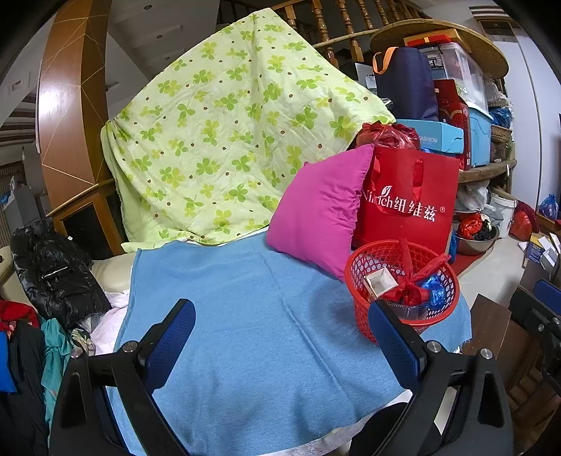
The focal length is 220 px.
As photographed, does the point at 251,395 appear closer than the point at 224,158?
Yes

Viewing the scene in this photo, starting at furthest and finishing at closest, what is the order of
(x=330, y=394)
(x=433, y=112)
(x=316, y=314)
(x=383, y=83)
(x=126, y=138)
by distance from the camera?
(x=126, y=138)
(x=383, y=83)
(x=433, y=112)
(x=316, y=314)
(x=330, y=394)

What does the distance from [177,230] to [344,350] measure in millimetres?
940

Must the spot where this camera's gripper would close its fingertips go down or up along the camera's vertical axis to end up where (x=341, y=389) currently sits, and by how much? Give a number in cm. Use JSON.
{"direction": "down", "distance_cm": 22.7}

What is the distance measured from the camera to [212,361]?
0.40 meters

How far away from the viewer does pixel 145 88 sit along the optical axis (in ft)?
2.67

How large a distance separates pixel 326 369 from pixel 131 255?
3.074 feet

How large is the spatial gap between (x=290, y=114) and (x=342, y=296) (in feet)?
2.51

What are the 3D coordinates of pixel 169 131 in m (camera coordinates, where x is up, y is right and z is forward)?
(0.586, -0.592, 0.936)

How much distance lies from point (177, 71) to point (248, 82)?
1.409ft

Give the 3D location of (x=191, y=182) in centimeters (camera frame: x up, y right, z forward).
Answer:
(30.6, -46.7, 103.8)

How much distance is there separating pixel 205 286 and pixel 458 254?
1503mm

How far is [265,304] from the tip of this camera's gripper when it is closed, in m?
0.42

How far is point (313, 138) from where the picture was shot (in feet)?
2.70

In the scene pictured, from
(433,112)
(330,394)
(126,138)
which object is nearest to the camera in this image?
(330,394)

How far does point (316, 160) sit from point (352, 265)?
0.60m

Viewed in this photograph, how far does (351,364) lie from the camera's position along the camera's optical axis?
34.6 cm

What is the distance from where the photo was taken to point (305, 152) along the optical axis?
87.8 cm

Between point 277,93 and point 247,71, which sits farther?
point 247,71

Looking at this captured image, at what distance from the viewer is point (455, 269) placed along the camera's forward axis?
999 millimetres

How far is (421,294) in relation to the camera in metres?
0.30

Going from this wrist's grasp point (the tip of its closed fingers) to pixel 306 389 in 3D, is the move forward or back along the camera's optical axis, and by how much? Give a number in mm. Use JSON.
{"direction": "forward", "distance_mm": 185}

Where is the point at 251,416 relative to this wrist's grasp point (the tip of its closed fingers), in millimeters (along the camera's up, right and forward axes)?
(-267, -49, 145)

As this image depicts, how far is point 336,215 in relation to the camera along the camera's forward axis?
0.56 m

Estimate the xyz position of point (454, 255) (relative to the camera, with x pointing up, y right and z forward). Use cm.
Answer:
(-8.6, 104.9, 98.2)

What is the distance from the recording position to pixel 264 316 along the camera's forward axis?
502mm

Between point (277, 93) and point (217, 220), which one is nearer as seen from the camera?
point (277, 93)
